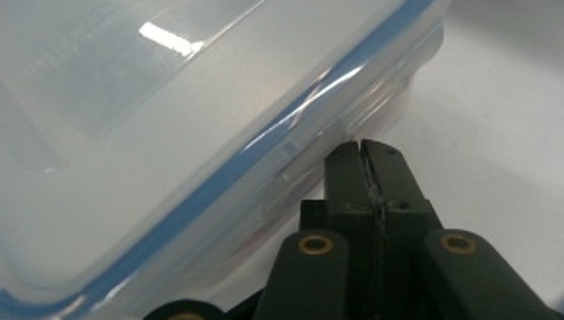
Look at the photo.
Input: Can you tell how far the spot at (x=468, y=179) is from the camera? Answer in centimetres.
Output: ~13.6 centimetres
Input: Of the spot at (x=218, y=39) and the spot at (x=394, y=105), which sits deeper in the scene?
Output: The spot at (x=218, y=39)
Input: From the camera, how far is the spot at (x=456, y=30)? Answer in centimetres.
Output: ~15.5 centimetres
